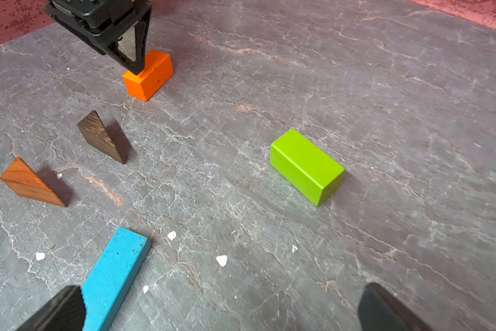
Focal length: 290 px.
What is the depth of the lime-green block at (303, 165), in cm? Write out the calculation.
Physical span: about 3.8 cm
Endpoints: (290, 182), (319, 148)
Span in pixels = sqrt((319 - 290)^2 + (182 - 148)^2) = 45 px
Depth = focal length * physical span / span in pixels = 290 * 3.8 / 45 = 24.5 cm
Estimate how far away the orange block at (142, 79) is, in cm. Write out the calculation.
Physical span: about 6.9 cm
Endpoints: (129, 94), (168, 54)
Span in pixels = sqrt((168 - 129)^2 + (94 - 54)^2) = 56 px
Depth = focal length * physical span / span in pixels = 290 * 6.9 / 56 = 35.7 cm
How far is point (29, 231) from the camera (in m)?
0.265
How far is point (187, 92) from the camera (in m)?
0.369
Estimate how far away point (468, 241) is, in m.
0.226
